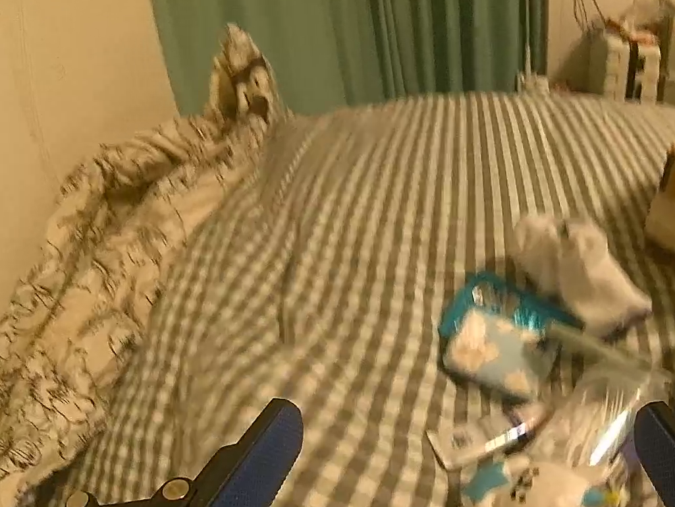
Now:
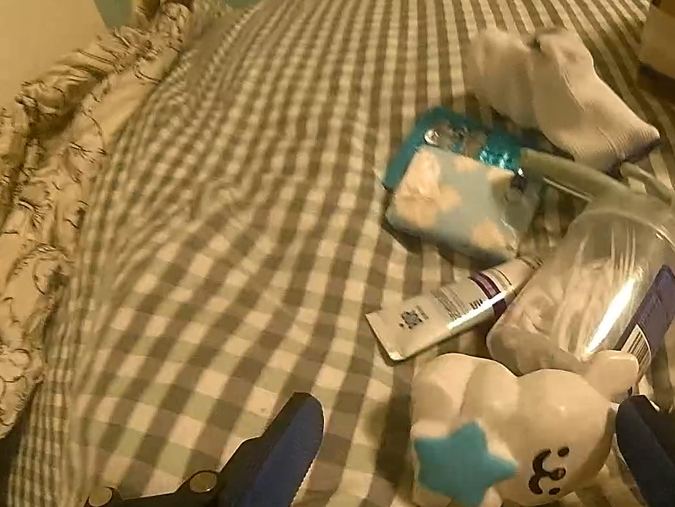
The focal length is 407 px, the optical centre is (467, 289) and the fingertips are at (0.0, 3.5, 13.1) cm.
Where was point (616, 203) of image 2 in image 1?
[611, 369]
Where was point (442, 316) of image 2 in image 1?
[481, 439]
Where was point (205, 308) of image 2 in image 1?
[317, 418]
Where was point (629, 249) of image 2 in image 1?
[616, 403]
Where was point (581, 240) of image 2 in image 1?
[584, 392]
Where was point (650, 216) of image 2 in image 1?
[636, 377]
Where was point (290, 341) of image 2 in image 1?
[381, 449]
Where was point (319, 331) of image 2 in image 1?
[397, 443]
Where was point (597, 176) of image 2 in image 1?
[600, 347]
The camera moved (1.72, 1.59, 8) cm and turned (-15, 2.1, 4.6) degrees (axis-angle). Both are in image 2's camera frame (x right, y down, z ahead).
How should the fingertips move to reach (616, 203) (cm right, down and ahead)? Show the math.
In image 1: (611, 369)
Lens distortion: too large to triangulate
Estimated depth ~ 15.9 cm
Right of the camera ~ 6.2 cm
Down from the camera ~ -3.6 cm
From the fingertips = (right, down, depth) - fingertips = (6.2, -3.6, 15.9) - (0.0, 3.5, 13.1) = (6.2, -7.1, 2.8) cm
Would the fingertips close on that exact spot? no
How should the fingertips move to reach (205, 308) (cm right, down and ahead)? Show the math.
In image 1: (317, 418)
Lens distortion: too large to triangulate
Estimated depth ~ 14.0 cm
Right of the camera ~ -10.6 cm
Down from the camera ~ 0.8 cm
From the fingertips = (right, down, depth) - fingertips = (-10.6, 0.8, 14.0) - (0.0, 3.5, 13.1) = (-10.6, -2.7, 0.9) cm
Would the fingertips close on that exact spot? no
